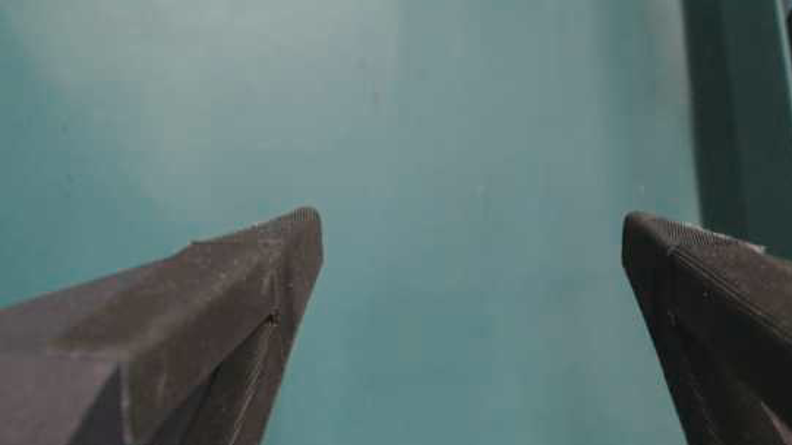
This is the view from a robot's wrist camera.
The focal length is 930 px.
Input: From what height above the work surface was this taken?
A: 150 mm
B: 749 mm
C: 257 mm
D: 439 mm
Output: C
